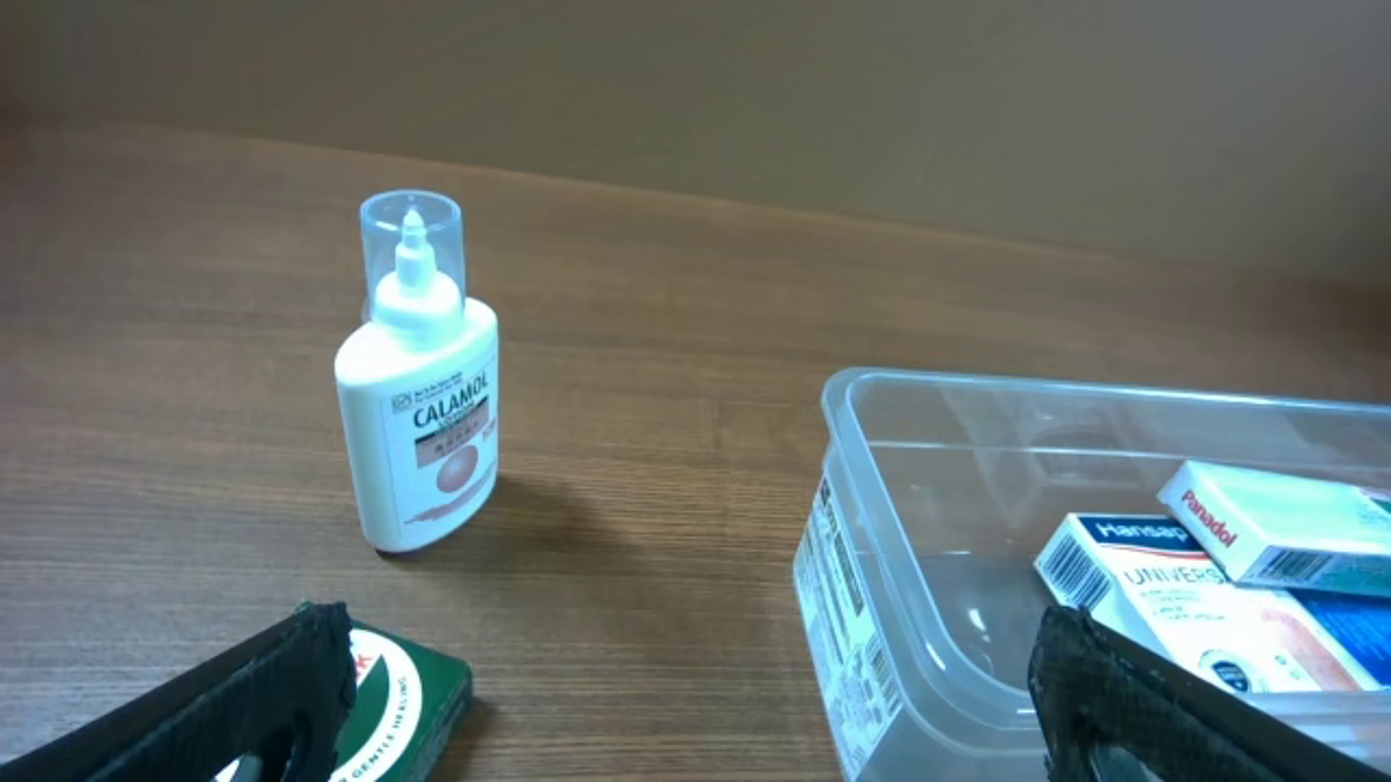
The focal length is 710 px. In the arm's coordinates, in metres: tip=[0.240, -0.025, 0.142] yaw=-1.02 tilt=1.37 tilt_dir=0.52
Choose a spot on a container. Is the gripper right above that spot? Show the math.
Container: at (968, 457)
Spot straight below the gripper: below the image
Error right in the image ≈ 0.126 m
Error up in the image ≈ 0.153 m
Image right, in the arm's axes = (cos(yaw), sin(yaw)) = (cos(-1.02), sin(-1.02)) = (0.523, -0.852)
Image up, in the arm's axes = (-sin(yaw), cos(yaw)) = (0.852, 0.523)
Move = error right · image right + error up · image up = 0.126 · (0.523, -0.852) + 0.153 · (0.852, 0.523) = (0.196, -0.027) m
New position = tip + move = (0.240, -0.025) + (0.196, -0.027) = (0.436, -0.052) m
Length of the move = √(0.196² + (-0.027)²) = 0.198 m
Lined up (within 0.02 m)? 0.198 ≥ 0.02, so no
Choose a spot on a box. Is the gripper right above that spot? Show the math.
Box: at (1292, 531)
Spot straight below the gripper: below the image
Error right in the image ≈ 0.249 m
Error up in the image ≈ 0.129 m
Image right, in the arm's axes = (cos(yaw), sin(yaw)) = (cos(-1.02), sin(-1.02)) = (0.523, -0.852)
Image up, in the arm's axes = (-sin(yaw), cos(yaw)) = (0.852, 0.523)
Move = error right · image right + error up · image up = 0.249 · (0.523, -0.852) + 0.129 · (0.852, 0.523) = (0.240, -0.145) m
New position = tip + move = (0.240, -0.025) + (0.240, -0.145) = (0.480, -0.170) m
Length of the move = √(0.240² + (-0.145)²) = 0.280 m
Lined up (within 0.02 m)? 0.280 ≥ 0.02, so no
